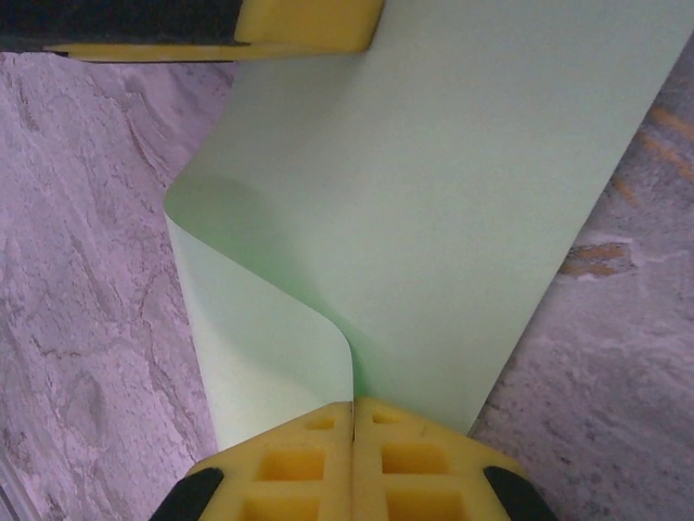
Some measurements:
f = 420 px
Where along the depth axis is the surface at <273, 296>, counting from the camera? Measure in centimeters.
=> 10.8 cm
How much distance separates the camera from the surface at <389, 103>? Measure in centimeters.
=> 8.9 cm
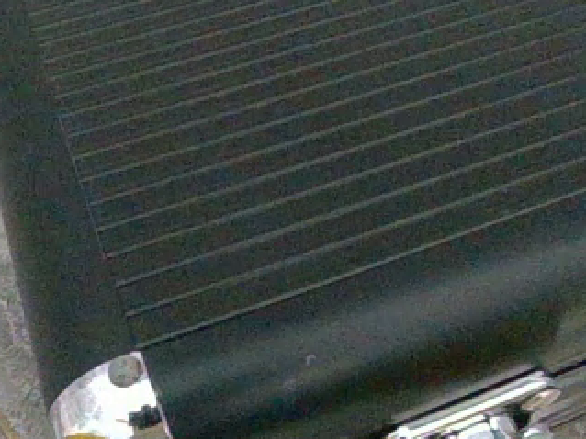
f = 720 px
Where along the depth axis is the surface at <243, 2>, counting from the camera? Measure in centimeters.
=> 12.9 cm
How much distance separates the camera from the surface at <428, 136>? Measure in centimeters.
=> 10.9 cm
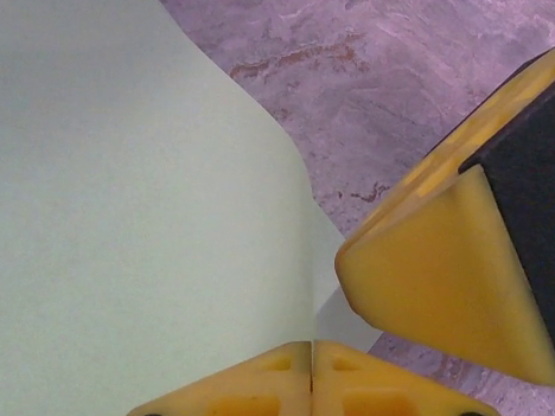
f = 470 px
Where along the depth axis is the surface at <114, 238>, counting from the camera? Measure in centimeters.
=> 11.6 cm
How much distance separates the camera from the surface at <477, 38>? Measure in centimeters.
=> 19.1 cm
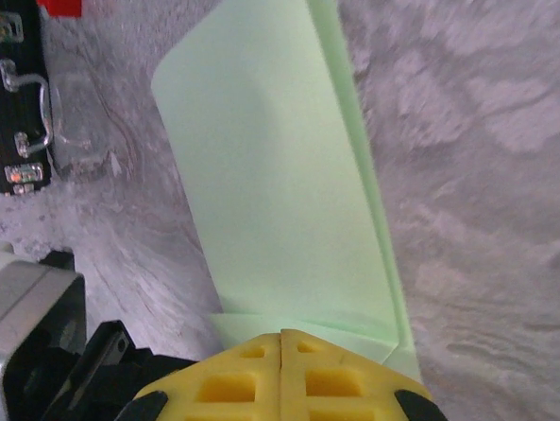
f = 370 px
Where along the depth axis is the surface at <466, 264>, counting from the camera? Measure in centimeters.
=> 7.7 cm
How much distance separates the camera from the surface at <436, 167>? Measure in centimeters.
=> 7.7 cm
